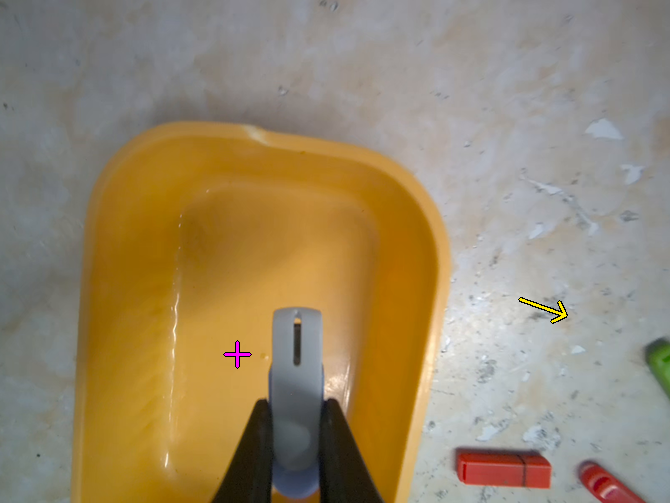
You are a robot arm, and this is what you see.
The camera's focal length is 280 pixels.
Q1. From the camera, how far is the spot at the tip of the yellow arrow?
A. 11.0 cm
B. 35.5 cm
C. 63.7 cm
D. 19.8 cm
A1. D.

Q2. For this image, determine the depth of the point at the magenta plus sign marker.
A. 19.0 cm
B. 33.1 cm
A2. A.

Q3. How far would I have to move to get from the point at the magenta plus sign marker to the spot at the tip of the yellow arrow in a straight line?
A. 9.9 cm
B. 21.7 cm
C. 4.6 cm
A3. B.

